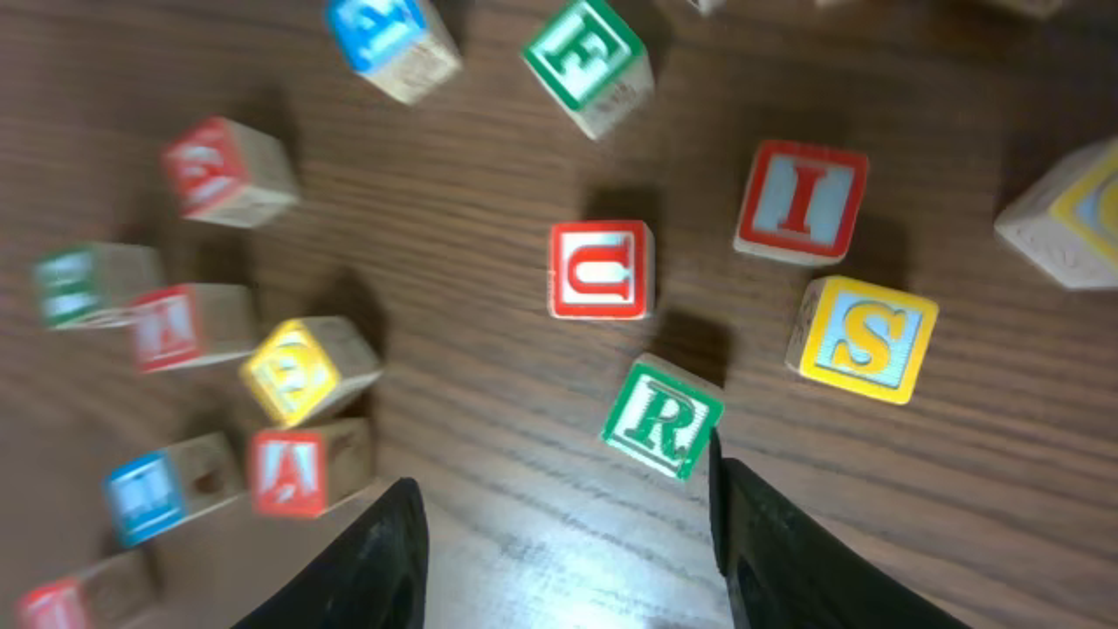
Prompt: If I poke the left side of the yellow block near (289, 374), as seen in the image, does it move closer to the green block near (669, 407)?
Response: yes

Prompt: Turn the picture upside down. Is the green block near (669, 407) now to the right or left of the yellow block near (289, 374)?
Response: left

Prompt: Where would you grab the green-lettered block near (95, 276), its right or left side, to pull it out toward the nearest side edge of the image?
Response: left

Prompt: If the photo were a map with north at the top, would the green-lettered block near (95, 276) be south of the yellow block near (289, 374)?
Response: no

